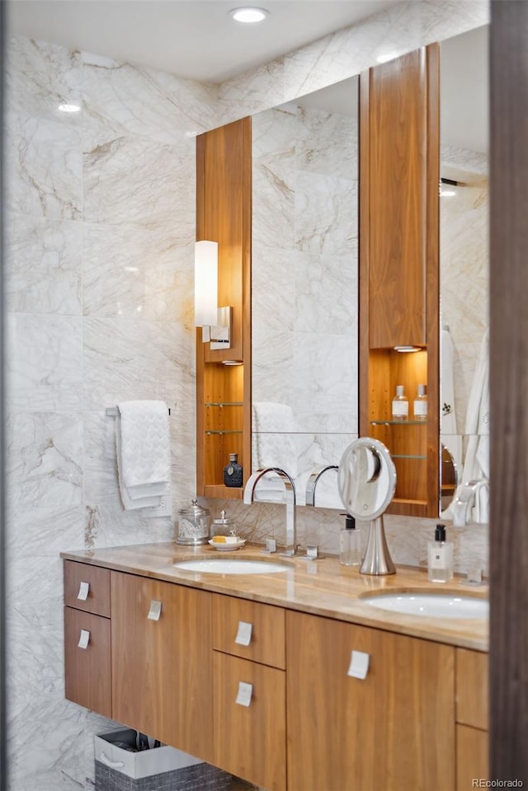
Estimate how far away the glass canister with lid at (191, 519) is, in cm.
299.6
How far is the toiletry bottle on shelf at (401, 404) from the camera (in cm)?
240.0
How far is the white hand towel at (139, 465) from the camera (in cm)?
289.8
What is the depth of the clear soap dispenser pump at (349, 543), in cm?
248.2
